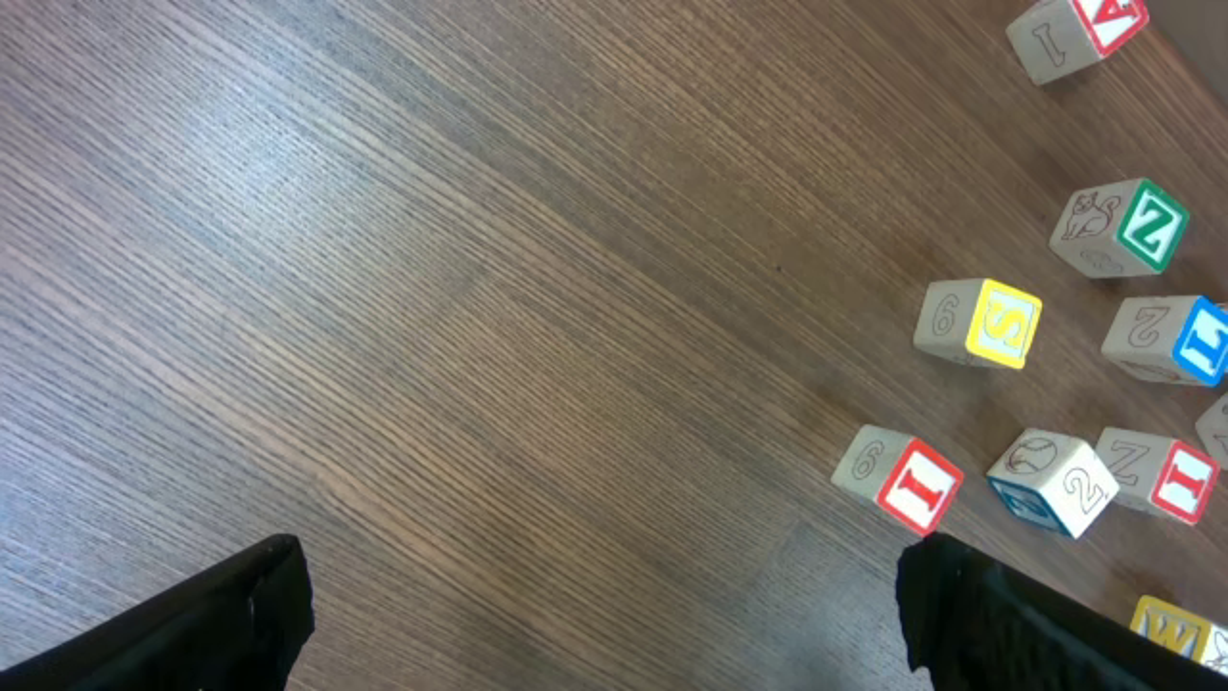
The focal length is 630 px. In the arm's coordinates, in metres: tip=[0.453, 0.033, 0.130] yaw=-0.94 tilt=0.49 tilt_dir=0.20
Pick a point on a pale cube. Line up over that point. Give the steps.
Pale cube: pixel (1050, 480)
Going straight down, the gripper lands at: (530, 430)
Offset right in the image ≈ 0.209 m
Offset up in the image ≈ -0.021 m
Image right, in the arm's axes = (cos(yaw), sin(yaw)) = (cos(-0.94), sin(-0.94)) = (0.590, -0.808)
Image up, in the arm's axes = (-sin(yaw), cos(yaw)) = (0.808, 0.590)
Move = offset right · image right + offset up · image up = 0.209 · (0.590, -0.808) + (-0.021) · (0.808, 0.590) = (0.106, -0.181) m
New position = tip + move = (0.453, 0.033) + (0.106, -0.181) = (0.559, -0.148) m
Length of the move = √(0.106² + (-0.181)²) = 0.210 m
Lined up already (within 0.02 m)? 0.210 ≥ 0.02, so no
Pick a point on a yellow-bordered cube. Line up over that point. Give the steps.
Yellow-bordered cube: pixel (1008, 308)
Going straight down, the gripper lands at: (530, 430)
Offset right in the image ≈ 0.183 m
Offset up in the image ≈ 0.049 m
Image right, in the arm's axes = (cos(yaw), sin(yaw)) = (cos(-0.94), sin(-0.94)) = (0.590, -0.808)
Image up, in the arm's axes = (-sin(yaw), cos(yaw)) = (0.808, 0.590)
Move = offset right · image right + offset up · image up = 0.183 · (0.590, -0.808) + 0.049 · (0.808, 0.590) = (0.148, -0.119) m
New position = tip + move = (0.453, 0.033) + (0.148, -0.119) = (0.601, -0.086) m
Length of the move = √(0.148² + (-0.119)²) = 0.190 m
Lined up already (within 0.02 m)? 0.190 ≥ 0.02, so no
